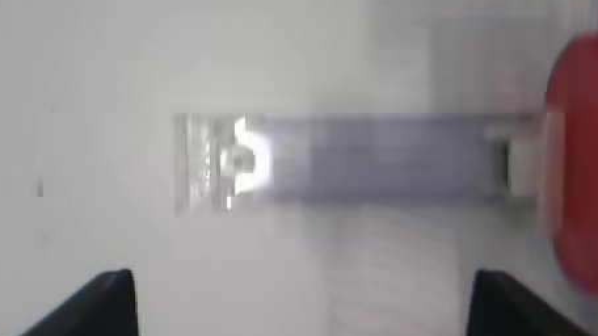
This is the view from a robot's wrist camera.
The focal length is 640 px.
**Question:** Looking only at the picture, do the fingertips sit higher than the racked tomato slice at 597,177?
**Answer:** no

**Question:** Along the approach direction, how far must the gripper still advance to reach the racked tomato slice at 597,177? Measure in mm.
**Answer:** 78 mm

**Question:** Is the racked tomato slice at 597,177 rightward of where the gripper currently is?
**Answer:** yes

